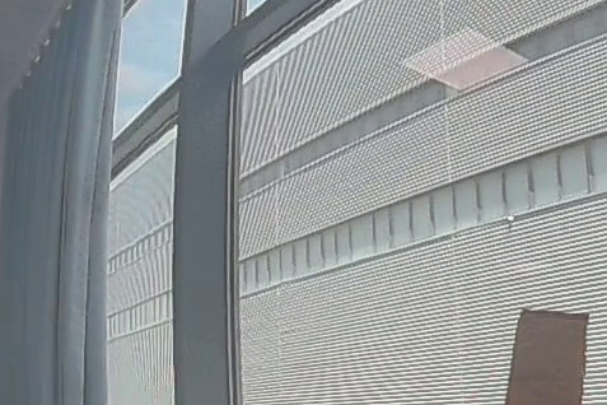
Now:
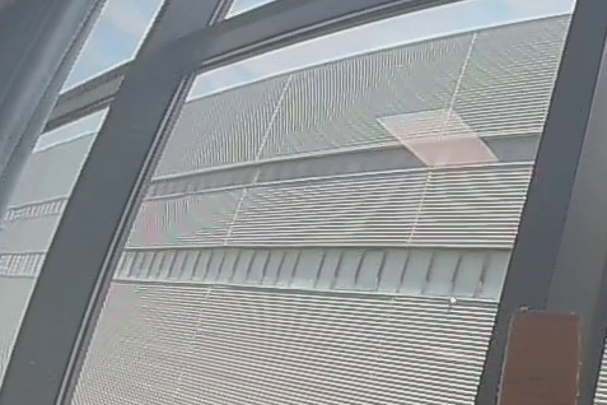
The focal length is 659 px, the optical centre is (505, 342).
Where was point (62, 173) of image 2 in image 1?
[153, 204]
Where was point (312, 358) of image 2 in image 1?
[479, 264]
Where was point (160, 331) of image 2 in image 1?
[313, 302]
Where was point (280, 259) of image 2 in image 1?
[410, 192]
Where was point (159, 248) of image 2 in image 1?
[279, 233]
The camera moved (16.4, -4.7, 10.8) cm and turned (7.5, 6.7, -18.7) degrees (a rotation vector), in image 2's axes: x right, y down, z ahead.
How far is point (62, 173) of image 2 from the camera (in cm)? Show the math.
Match in image 1: (153, 204)
Lens distortion: too large to triangulate
Depth by eye ≈ 200.0 cm
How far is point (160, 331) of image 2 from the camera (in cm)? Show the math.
Match in image 1: (313, 302)
Lens distortion: too large to triangulate
Depth by eye ≈ 138.2 cm
